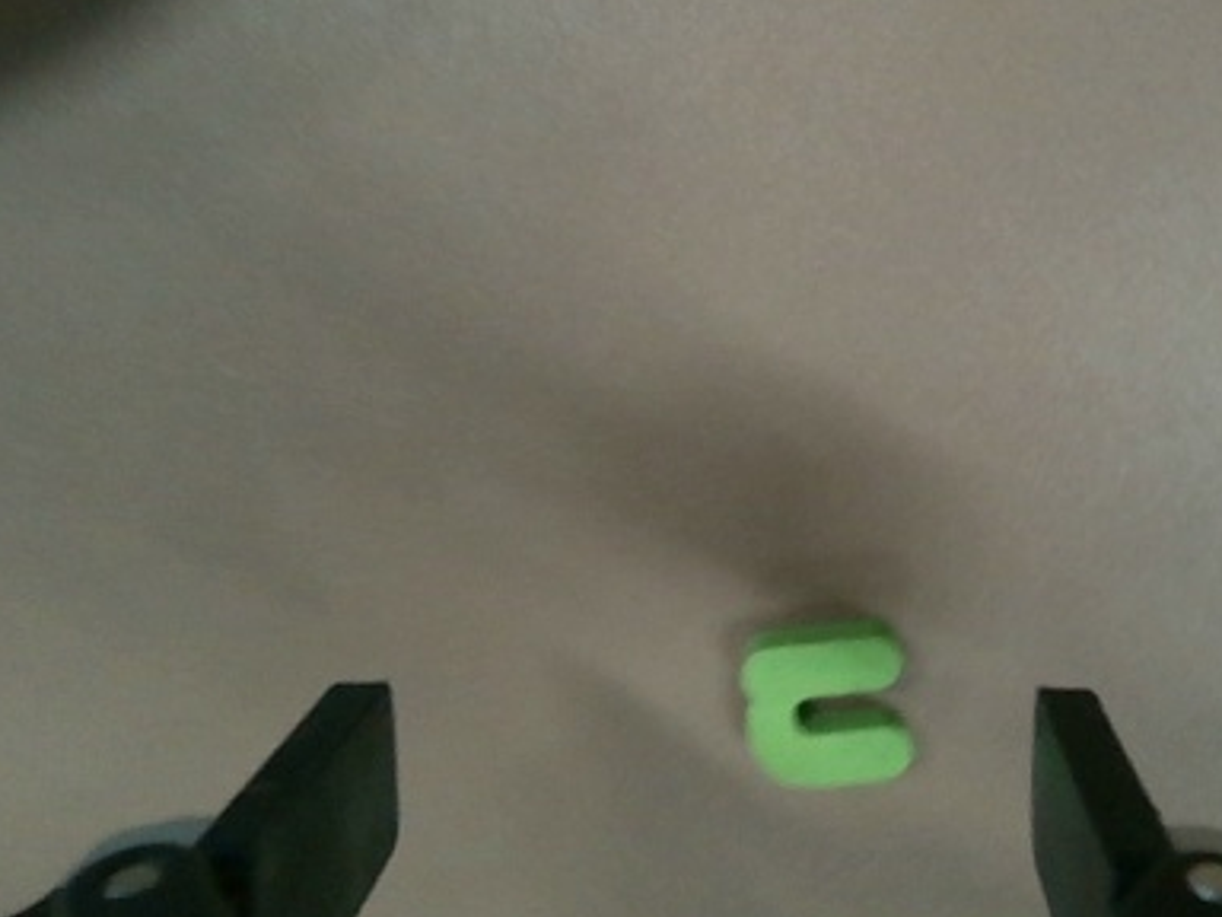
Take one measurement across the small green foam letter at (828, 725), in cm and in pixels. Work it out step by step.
Real span: about 2.4 cm
Endpoints: (820, 626), (834, 785)
Span in pixels = sqrt((834 - 820)^2 + (785 - 626)^2) = 160 px
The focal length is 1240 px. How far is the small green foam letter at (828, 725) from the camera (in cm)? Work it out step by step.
Distance from the camera = focal length * real span / span in pixels = 1240 * 2.4 / 160 = 18.6 cm
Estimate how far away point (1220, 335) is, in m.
0.184
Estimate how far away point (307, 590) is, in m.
0.192
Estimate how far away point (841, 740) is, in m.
0.185
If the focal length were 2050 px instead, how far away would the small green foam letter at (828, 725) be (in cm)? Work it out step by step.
Distance from the camera = focal length * real span / span in pixels = 2050 * 2.4 / 160 = 30.8 cm
